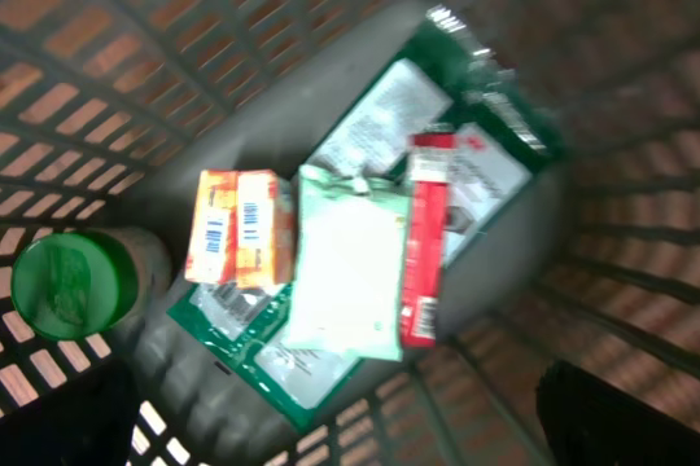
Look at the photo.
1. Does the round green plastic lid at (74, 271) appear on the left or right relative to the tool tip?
Left, I think.
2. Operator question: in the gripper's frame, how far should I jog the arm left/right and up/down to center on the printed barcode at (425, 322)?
Move the gripper 0.067 meters to the right and 0.123 meters down.
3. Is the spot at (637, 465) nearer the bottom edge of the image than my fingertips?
Yes.
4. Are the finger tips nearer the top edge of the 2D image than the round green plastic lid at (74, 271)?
No.
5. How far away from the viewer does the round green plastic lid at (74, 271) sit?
0.247 meters.
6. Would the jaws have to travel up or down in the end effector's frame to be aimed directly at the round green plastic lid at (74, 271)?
It's down in the gripper's frame.
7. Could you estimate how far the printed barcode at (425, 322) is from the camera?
It's roughly 0.309 meters from the lens.
